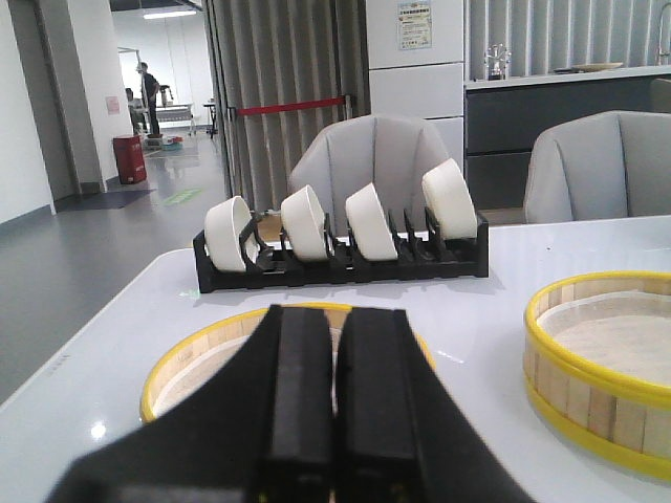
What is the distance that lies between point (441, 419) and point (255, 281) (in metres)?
0.647

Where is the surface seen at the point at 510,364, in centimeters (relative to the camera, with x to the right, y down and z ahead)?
(16.5, 12.9, 49.2)

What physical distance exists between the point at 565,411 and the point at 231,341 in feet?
0.945

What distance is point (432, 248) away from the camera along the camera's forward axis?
762mm

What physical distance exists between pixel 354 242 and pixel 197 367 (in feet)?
1.051

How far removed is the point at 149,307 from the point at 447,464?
2.210 feet

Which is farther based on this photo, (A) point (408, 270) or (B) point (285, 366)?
(A) point (408, 270)

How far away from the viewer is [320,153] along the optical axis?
1.568 m

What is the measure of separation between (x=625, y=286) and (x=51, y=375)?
588 millimetres

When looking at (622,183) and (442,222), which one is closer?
(442,222)

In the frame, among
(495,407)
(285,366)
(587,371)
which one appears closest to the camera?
(285,366)

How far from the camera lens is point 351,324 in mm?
107

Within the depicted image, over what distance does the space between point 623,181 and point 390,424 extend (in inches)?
45.01

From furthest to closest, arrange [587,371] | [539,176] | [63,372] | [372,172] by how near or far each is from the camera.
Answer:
[372,172]
[539,176]
[63,372]
[587,371]

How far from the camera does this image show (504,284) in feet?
2.198

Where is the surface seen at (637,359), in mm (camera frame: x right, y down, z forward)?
(250, 109, 430)

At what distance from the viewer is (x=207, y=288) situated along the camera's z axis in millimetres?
715

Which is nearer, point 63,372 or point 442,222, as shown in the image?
point 63,372

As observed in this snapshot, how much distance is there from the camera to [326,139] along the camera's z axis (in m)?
1.585

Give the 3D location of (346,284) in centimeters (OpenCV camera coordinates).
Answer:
(1.4, 7.8, 70.9)

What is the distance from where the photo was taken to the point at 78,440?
1.412 ft

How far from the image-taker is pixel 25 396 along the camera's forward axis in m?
0.500

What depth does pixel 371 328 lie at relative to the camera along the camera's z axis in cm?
10.5
